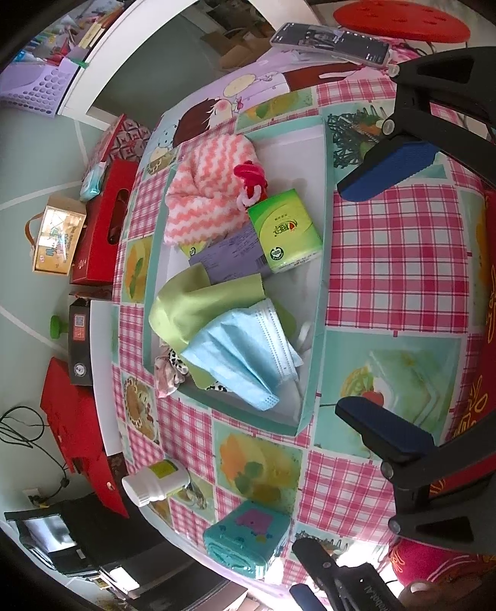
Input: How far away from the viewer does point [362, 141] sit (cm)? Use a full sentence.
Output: The estimated depth of point [362, 141] from the camera is 17.8 cm.
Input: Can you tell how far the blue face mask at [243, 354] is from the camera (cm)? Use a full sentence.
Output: The camera sees the blue face mask at [243, 354] at a depth of 16.7 cm.
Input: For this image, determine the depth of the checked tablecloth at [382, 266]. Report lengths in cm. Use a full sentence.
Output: The estimated depth of the checked tablecloth at [382, 266] from the camera is 17.1 cm.
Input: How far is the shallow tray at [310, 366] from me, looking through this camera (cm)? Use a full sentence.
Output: As far as I can tell, the shallow tray at [310, 366] is 17.6 cm from the camera.
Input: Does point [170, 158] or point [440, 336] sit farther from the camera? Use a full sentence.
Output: Of point [170, 158] and point [440, 336], the more distant from the viewpoint is point [170, 158].
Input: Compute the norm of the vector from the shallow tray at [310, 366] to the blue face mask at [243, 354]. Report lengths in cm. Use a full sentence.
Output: The estimated distance from the blue face mask at [243, 354] to the shallow tray at [310, 366] is 5.3 cm.
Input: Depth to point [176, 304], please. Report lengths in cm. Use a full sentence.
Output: From the viewpoint of this photo, point [176, 304] is 17.3 cm away.
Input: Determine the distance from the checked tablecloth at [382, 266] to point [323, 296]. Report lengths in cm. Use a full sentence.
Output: The estimated distance from point [323, 296] to the checked tablecloth at [382, 266] is 5.4 cm.
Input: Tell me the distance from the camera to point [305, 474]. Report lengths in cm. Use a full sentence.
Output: As far as I can tell, point [305, 474] is 19.2 cm from the camera.
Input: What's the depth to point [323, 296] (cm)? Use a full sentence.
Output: From the viewpoint of this photo, point [323, 296] is 17.8 cm away.
